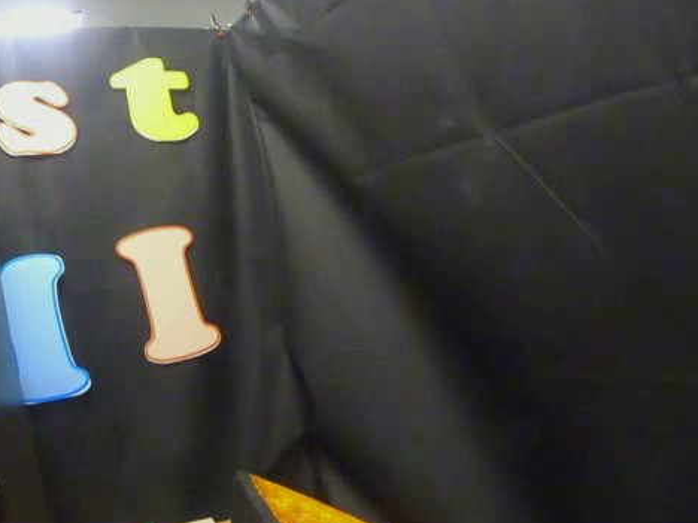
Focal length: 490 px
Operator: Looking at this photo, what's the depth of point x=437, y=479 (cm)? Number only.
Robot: 80.4
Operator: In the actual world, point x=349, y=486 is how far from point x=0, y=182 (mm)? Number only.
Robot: 1043
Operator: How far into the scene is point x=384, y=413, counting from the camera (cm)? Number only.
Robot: 89.9
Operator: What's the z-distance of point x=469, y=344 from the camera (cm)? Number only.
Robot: 77.4
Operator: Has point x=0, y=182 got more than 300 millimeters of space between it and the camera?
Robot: yes
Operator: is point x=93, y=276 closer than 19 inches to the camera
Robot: no
